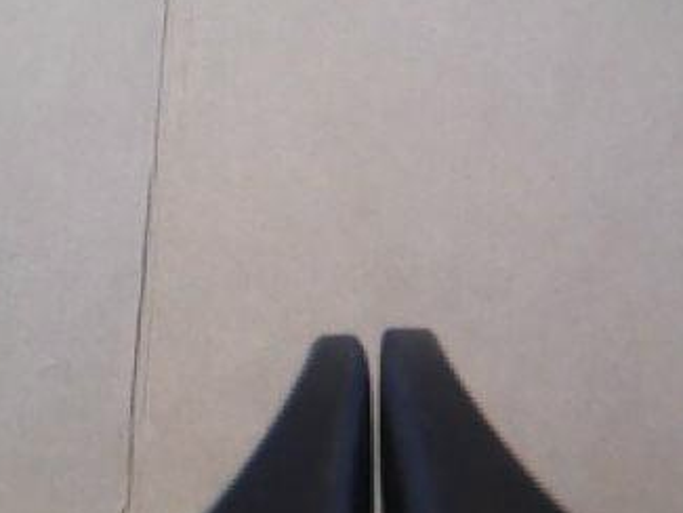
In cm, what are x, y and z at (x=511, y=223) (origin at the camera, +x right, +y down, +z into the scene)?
(4.7, -0.9, 28.6)

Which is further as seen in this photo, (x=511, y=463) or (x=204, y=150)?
(x=204, y=150)

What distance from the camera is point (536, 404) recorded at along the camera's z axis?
0.919ft

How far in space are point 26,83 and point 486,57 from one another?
0.555 ft

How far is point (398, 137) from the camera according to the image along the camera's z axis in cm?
30.3

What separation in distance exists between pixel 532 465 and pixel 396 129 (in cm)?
10.0

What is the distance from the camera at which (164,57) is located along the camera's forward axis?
1.118ft

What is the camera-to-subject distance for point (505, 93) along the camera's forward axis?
0.290 meters

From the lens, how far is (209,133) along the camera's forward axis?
0.331 m

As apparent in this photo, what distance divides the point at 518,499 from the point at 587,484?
0.200 m

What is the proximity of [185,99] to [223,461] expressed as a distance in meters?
0.114

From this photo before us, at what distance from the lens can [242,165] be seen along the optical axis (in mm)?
325

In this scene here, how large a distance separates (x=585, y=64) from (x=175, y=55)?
0.136 m

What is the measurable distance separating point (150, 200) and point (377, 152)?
8.1 centimetres

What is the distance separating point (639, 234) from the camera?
0.890ft

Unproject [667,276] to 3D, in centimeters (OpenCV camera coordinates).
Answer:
(8.3, 0.5, 26.8)

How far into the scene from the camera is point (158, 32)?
1.124 ft

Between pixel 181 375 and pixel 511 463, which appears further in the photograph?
pixel 181 375

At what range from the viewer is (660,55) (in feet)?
0.891

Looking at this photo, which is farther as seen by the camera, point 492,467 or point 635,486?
point 635,486

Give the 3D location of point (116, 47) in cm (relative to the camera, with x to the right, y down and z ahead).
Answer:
(-7.6, -7.1, 34.9)
